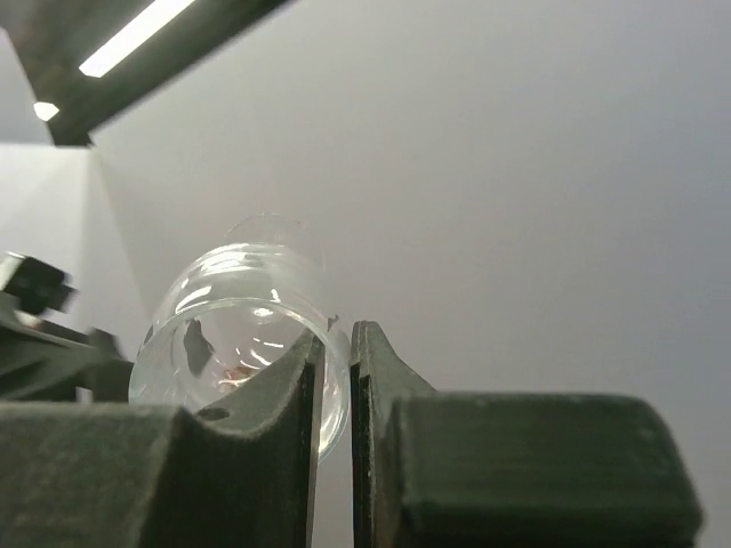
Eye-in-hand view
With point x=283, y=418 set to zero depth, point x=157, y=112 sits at 73.1 cm.
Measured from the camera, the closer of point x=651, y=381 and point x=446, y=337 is point x=651, y=381.
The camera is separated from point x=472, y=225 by 57.0 cm.
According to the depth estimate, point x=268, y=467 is 5.5 cm from the camera.
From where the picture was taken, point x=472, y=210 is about 56.6 cm away.
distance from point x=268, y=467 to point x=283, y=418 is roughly 1.3 cm
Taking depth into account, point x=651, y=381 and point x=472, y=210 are 28.4 cm apart.
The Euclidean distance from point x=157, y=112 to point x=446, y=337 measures 64.1 cm.
